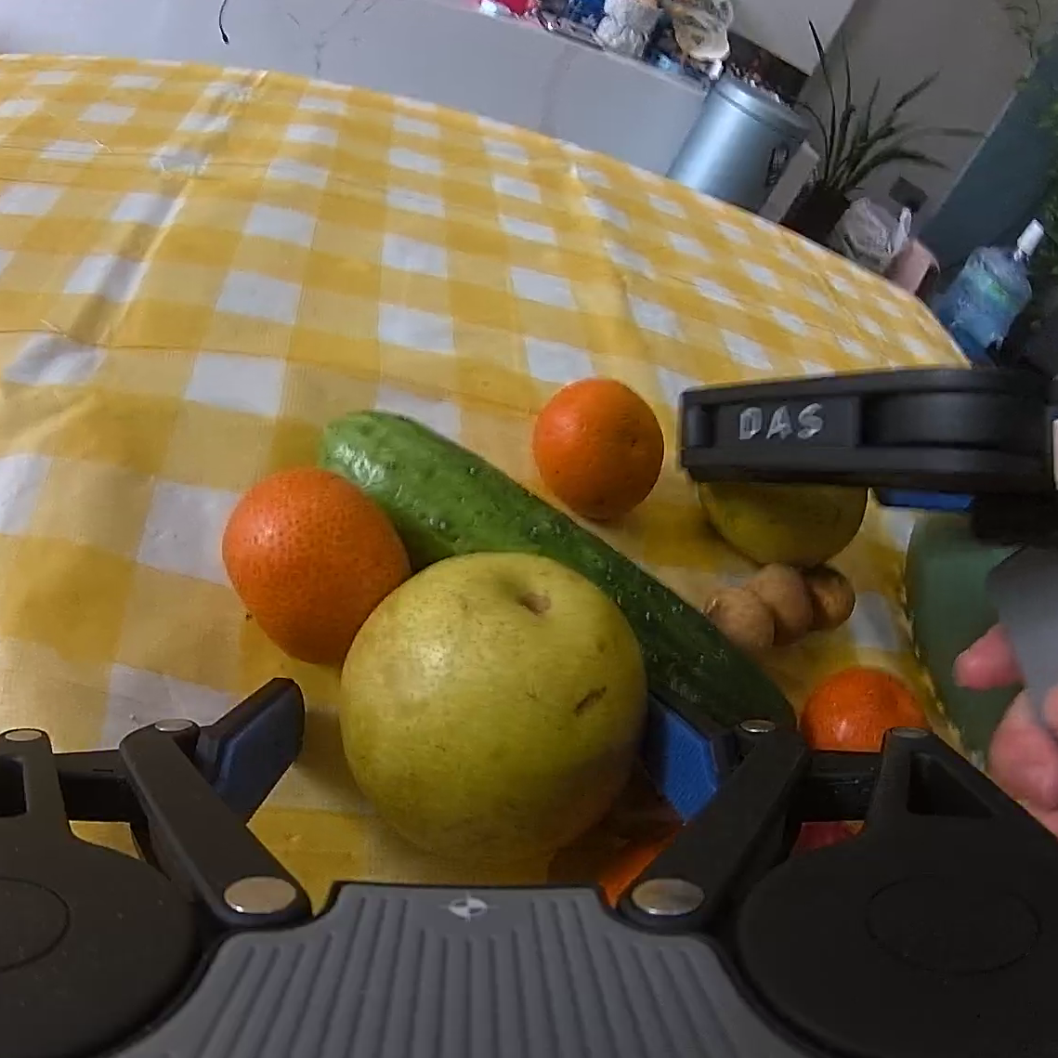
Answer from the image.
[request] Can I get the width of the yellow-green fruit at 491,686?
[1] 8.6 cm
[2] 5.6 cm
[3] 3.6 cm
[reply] 2
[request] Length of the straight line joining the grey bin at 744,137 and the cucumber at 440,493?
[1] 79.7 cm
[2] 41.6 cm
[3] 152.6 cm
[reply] 3
